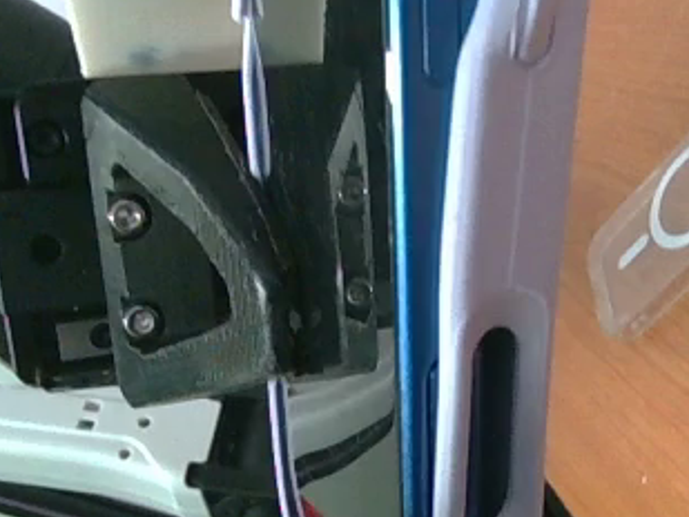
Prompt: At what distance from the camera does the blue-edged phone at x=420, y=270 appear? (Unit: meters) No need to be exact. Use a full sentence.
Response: The distance between the camera and the blue-edged phone at x=420, y=270 comes out to 0.07 m.

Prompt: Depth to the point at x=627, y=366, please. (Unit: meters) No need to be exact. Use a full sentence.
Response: The point at x=627, y=366 appears at a camera distance of 0.41 m.

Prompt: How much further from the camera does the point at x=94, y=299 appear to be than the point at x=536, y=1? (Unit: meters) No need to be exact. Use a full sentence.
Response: Behind the point at x=536, y=1, at a greater camera distance, sits the point at x=94, y=299, by 0.13 m.

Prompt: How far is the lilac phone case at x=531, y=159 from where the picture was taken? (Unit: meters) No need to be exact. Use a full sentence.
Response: The photo places the lilac phone case at x=531, y=159 at a depth of 0.07 m.

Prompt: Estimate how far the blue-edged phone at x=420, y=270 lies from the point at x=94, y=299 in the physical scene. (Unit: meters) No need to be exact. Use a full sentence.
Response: Going straight from the point at x=94, y=299 to the blue-edged phone at x=420, y=270 covers 0.13 m.

